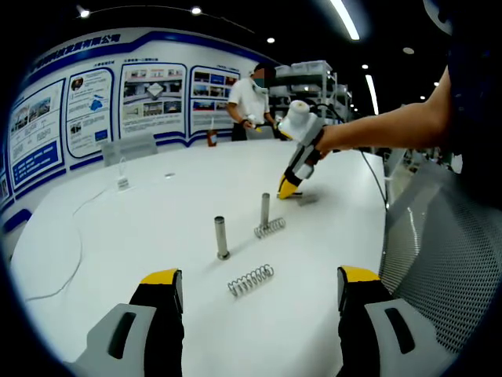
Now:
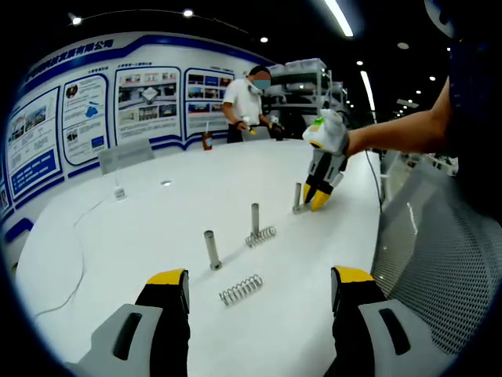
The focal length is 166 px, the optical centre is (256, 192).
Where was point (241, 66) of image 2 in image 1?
[247, 65]
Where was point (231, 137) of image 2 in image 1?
[235, 135]
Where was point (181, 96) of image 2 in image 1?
[186, 93]
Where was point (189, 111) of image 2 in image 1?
[194, 108]
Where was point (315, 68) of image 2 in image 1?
[321, 70]
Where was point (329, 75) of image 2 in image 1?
[335, 78]
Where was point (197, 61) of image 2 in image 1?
[203, 59]
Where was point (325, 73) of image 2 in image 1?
[330, 75]
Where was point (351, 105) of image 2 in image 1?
[355, 109]
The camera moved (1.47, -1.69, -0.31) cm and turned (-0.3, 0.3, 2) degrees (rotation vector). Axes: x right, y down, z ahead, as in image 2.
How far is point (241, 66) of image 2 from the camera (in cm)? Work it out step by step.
Match in image 1: (247, 65)
Lens distortion: too large to triangulate
Depth ≈ 243.5 cm
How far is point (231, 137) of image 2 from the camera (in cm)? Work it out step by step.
Match in image 1: (235, 135)
Lens distortion: small
Without the rotation = (235, 135) rotated by (0.3, -0.3, -2) degrees = (232, 135)
Shift in y = 135 - 137 = -2 px, too small to triangulate
Depth ≈ 166.3 cm
